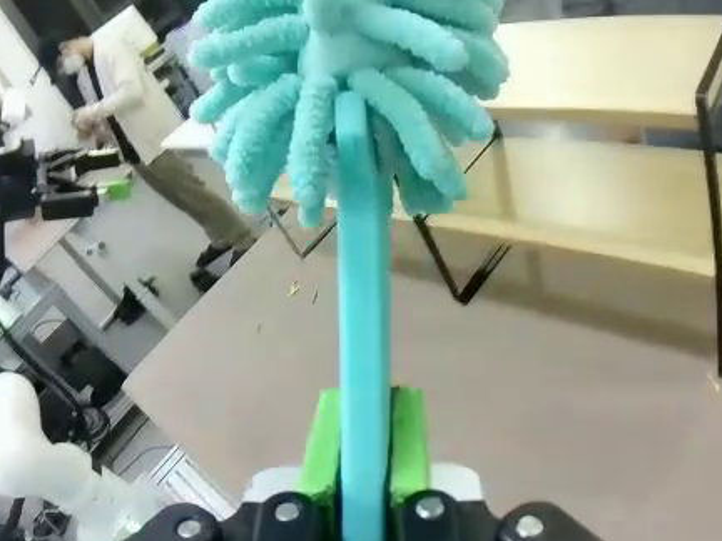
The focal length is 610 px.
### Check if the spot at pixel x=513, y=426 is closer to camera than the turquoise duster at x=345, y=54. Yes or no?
No.

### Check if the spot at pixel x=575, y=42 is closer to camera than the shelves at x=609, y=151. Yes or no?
Yes.

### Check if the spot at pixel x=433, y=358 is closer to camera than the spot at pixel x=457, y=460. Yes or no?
No.

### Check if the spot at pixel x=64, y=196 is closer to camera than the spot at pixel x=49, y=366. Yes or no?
Yes.

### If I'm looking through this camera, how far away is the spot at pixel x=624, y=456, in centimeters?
59.5 centimetres.

